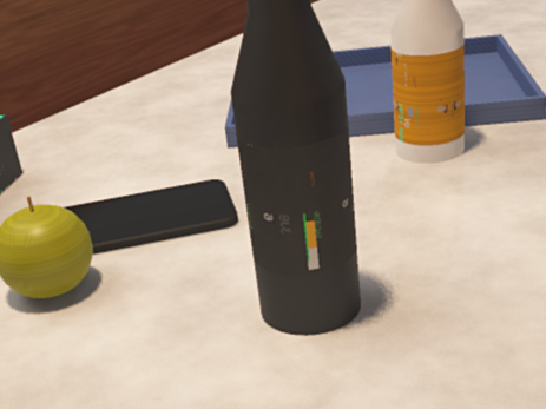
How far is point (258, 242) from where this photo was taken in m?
0.47

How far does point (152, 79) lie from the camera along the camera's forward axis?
96.3cm

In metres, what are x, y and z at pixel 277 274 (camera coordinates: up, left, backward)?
(-0.038, -0.003, -0.475)

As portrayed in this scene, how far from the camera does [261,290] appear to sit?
0.49 m

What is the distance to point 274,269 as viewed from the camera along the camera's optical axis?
0.47 m

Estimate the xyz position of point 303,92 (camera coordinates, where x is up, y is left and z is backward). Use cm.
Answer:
(5.5, -1.5, -42.7)

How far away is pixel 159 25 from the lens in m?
1.17

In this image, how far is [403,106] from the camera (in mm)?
671

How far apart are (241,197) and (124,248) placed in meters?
0.10

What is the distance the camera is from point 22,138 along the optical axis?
32.97 inches

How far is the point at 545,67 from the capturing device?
852 millimetres

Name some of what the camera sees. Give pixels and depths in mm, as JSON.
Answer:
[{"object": "bottle", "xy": [293, 134], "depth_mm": 434}, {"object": "phone", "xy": [157, 215], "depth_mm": 632}]
